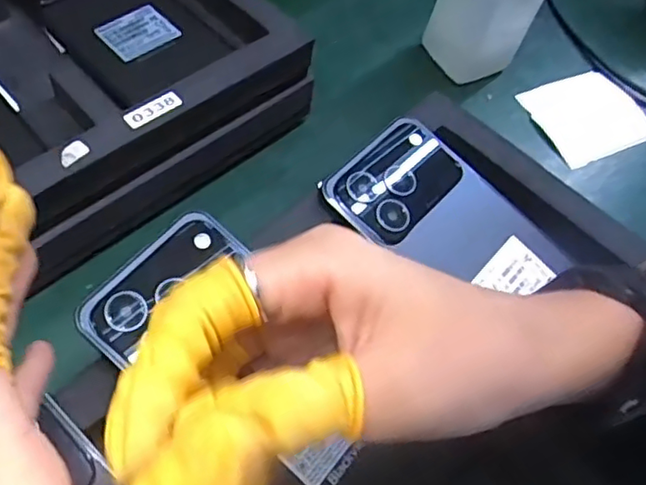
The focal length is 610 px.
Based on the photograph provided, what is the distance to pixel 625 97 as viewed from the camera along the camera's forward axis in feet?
1.555

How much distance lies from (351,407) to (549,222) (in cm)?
22.4

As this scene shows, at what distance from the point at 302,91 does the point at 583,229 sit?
186 millimetres

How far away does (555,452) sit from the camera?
267mm

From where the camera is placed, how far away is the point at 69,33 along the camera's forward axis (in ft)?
1.184

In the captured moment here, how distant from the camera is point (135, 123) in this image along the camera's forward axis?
12.04 inches

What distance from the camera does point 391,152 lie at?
314 mm

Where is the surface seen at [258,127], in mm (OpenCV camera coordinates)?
(-39, -71, 369)

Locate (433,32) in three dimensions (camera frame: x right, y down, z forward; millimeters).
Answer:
(81, -156, 450)

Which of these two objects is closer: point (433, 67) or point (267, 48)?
point (267, 48)

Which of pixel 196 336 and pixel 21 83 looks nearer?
pixel 196 336

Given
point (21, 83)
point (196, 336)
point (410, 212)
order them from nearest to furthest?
point (196, 336), point (410, 212), point (21, 83)

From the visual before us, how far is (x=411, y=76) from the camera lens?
450 millimetres

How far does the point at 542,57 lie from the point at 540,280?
0.242m

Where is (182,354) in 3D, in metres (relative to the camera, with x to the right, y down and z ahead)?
(-0.034, 0.027, 0.144)

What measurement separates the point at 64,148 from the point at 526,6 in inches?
12.26

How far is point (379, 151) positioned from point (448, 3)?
0.175 meters

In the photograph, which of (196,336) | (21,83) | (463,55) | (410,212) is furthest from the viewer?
(463,55)

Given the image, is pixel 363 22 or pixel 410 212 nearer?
pixel 410 212

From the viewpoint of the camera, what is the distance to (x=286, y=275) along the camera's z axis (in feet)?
0.503

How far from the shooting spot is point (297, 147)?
40.4cm

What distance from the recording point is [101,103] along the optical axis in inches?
12.24

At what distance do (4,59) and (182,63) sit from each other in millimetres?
106
